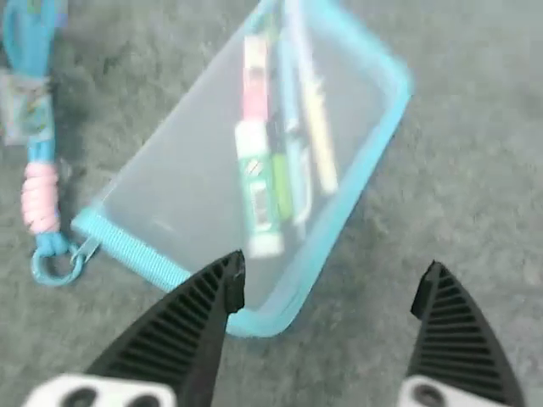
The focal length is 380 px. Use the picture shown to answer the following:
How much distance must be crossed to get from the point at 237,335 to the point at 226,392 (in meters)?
0.03

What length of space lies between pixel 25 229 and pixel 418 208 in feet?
0.82

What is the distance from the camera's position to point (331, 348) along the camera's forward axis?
0.24 m

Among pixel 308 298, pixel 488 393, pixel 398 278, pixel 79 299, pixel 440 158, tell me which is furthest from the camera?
pixel 440 158

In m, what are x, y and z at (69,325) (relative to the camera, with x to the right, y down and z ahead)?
(-0.108, 0.062, 0.196)

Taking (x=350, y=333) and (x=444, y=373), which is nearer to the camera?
(x=444, y=373)

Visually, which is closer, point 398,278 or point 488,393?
point 488,393

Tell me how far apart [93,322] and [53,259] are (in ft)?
0.13

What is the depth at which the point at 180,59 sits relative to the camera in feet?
0.81

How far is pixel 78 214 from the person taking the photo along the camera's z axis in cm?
20.8

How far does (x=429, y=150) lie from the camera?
299 millimetres

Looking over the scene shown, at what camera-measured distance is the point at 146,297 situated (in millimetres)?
211

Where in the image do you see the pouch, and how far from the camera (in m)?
[246,169], 0.245 m

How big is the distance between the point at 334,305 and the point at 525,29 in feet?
1.11

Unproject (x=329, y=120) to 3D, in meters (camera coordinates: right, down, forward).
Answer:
(0.035, -0.060, 0.274)

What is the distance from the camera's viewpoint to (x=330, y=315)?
9.61 inches

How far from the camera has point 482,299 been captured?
286 millimetres

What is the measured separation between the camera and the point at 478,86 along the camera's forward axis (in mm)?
333
